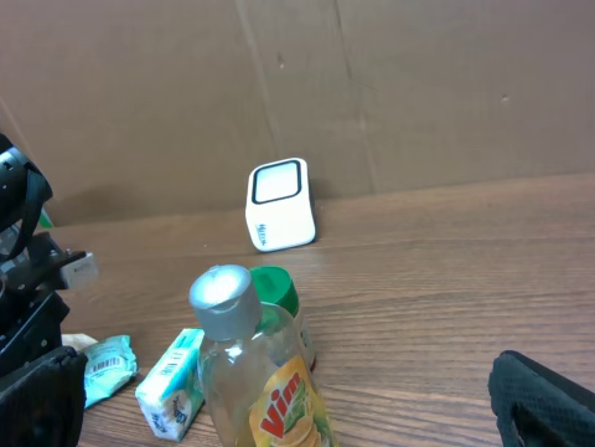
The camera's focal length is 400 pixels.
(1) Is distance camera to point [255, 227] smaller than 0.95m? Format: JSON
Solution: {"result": true}
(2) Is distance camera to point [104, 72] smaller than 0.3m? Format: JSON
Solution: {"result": false}
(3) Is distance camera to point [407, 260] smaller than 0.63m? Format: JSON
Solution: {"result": true}
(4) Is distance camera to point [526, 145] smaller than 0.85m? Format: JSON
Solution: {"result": true}
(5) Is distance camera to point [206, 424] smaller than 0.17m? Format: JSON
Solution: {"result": false}
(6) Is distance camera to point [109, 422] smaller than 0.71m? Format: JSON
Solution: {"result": true}
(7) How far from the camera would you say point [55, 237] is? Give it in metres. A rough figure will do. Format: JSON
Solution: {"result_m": 0.88}
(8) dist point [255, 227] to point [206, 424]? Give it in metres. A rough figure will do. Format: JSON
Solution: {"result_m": 0.27}
